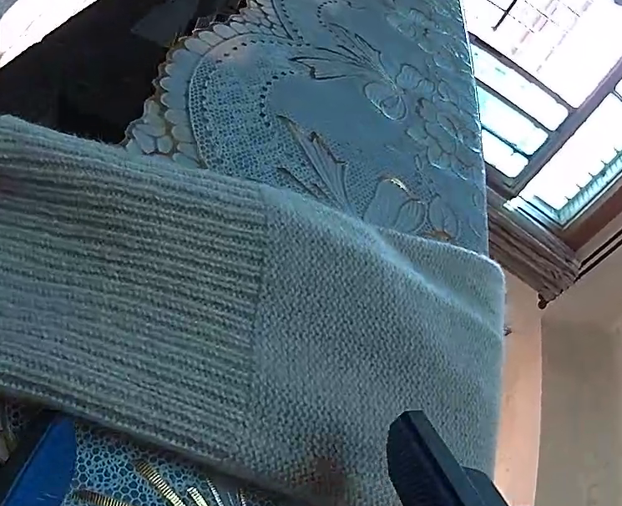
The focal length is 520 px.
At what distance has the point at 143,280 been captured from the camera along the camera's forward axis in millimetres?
119

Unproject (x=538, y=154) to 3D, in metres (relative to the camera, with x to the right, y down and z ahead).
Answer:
(1.351, -0.585, 2.774)

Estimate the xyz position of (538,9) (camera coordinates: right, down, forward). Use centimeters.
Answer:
(122.1, -125.4, 226.4)

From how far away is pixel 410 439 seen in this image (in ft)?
0.334

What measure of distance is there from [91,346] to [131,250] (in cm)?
2.6

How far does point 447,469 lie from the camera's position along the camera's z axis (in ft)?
0.298

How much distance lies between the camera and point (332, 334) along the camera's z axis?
13.4 centimetres

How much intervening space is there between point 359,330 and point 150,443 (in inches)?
2.46

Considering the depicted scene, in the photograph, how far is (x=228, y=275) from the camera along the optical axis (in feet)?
0.415

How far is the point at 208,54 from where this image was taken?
21.0cm

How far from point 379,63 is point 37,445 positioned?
258 millimetres

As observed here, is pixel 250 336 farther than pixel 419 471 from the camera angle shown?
Yes

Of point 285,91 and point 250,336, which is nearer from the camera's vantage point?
point 250,336

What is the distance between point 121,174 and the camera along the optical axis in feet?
0.405

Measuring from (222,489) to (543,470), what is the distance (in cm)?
337.1

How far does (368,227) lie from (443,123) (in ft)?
0.442

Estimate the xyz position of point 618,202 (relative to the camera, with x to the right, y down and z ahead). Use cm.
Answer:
(190.0, -32.9, 272.7)

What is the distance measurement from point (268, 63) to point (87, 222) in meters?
0.138

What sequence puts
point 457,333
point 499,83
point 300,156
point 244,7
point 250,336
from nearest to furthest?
point 250,336 → point 457,333 → point 300,156 → point 244,7 → point 499,83

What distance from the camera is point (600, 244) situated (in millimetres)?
2861

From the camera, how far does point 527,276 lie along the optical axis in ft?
10.030

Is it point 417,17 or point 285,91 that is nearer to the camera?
point 285,91

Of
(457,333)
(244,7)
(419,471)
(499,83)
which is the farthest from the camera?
(499,83)
